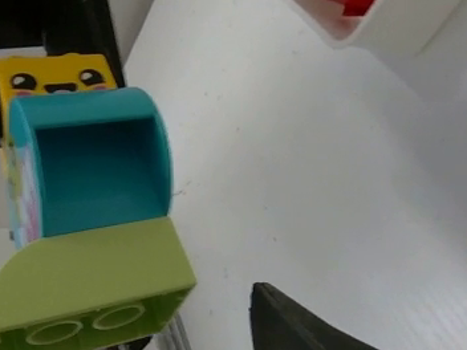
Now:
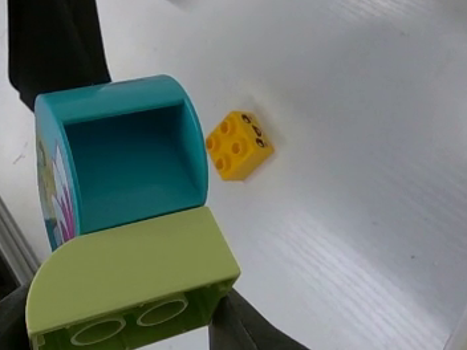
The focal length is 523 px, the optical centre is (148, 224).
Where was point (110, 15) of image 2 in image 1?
[321, 75]
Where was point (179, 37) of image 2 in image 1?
[406, 124]
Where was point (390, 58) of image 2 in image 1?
out of view
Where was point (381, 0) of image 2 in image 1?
out of view
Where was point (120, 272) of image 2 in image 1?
moved
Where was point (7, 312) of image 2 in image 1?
on the gripper
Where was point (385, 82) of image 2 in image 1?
out of view
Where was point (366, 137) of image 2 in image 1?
out of view
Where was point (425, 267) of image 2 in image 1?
out of view
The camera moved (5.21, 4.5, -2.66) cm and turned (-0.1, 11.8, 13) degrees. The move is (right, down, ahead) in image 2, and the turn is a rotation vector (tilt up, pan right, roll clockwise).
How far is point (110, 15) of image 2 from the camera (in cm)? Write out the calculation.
Same point in image 1: (321, 75)
Lens distortion: small
Corrected for the turn = (321, 75) rotated by (0.1, -11.8, -13) degrees = (173, 58)
Disparity in x = 173 - 110 = 63 px
Pixels from centre = 173 - 148 = 25 px
Depth = (focal length * move right - pixels from centre * move ahead) / disparity = (523 * 5.21 - 25 * (-2.66)) / 63 = (2724.83 - (-66.5)) / 63 = 2791.33 / 63 = 44.3 cm
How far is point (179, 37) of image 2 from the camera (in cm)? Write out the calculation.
Same point in image 1: (406, 124)
Lens distortion: small
Corrected for the turn = (406, 124) rotated by (0.1, -11.8, -13) degrees = (257, 90)
Disparity in x = 257 - 179 = 78 px
Pixels from centre = 257 - 148 = 109 px
Depth = (focal length * move right - pixels from centre * move ahead) / disparity = (523 * 5.21 - 109 * (-2.66)) / 78 = (2724.83 - (-289.94)) / 78 = 3014.77 / 78 = 38.7 cm
